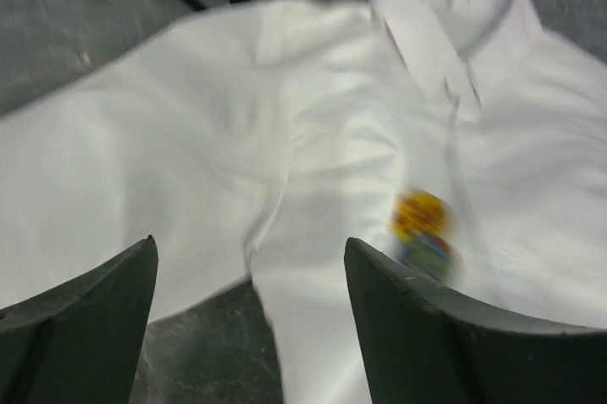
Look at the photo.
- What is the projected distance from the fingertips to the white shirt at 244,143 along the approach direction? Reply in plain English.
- Depth-wise, along the approach, the white shirt at 244,143 lies in front of the fingers by 123 millimetres.
